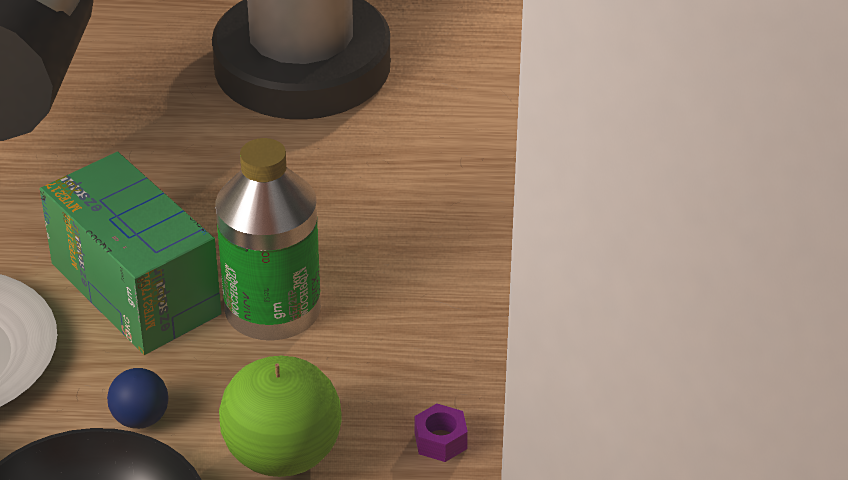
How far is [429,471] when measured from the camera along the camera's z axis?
4.193 ft

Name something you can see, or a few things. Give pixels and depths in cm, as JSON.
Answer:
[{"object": "bottle", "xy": [268, 245], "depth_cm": 130.9}, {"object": "ball", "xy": [137, 398], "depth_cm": 127.8}]

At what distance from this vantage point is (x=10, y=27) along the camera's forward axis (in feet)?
4.371

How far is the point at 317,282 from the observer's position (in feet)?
4.480

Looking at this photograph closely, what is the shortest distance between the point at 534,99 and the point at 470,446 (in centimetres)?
45.6

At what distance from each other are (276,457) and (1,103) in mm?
337

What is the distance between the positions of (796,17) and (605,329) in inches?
9.91

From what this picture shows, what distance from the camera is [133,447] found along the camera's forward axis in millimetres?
1257

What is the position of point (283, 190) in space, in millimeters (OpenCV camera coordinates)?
(-93, -33, 1305)

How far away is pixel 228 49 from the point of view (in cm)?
156.1

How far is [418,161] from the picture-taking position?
151.3 cm

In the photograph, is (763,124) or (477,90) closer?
(763,124)

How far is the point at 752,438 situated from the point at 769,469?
1.4 centimetres

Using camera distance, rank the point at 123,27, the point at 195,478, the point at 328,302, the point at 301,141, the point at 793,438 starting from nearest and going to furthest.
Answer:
1. the point at 793,438
2. the point at 195,478
3. the point at 328,302
4. the point at 301,141
5. the point at 123,27

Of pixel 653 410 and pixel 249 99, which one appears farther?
pixel 249 99

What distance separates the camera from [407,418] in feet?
4.307

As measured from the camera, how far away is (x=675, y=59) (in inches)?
29.73

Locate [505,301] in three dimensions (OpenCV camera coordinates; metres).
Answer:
(0.058, 0.043, 1.398)
